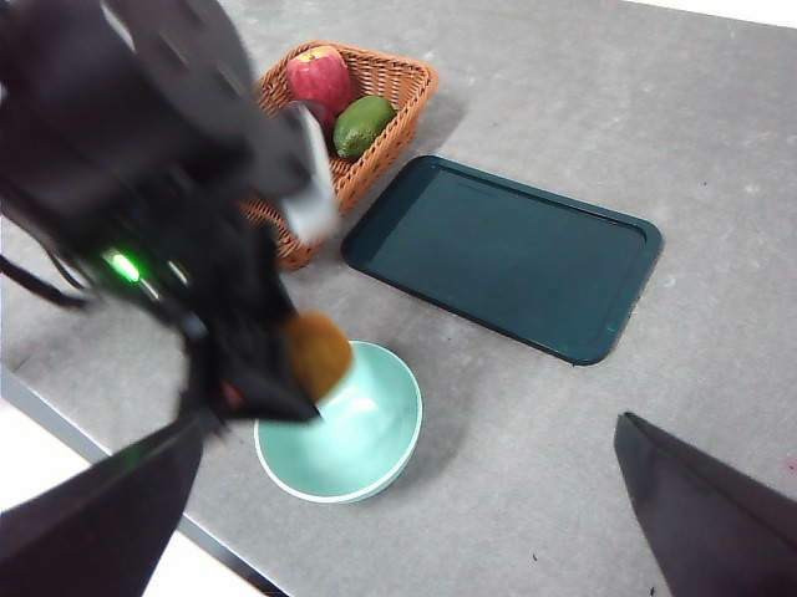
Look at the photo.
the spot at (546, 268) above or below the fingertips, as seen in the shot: Above
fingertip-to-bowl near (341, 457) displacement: Left by 5 centimeters, down by 20 centimeters, forward by 25 centimeters
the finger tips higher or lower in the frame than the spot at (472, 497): Higher
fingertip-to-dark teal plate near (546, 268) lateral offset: Right by 12 centimeters
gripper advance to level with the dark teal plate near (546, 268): 38 centimeters
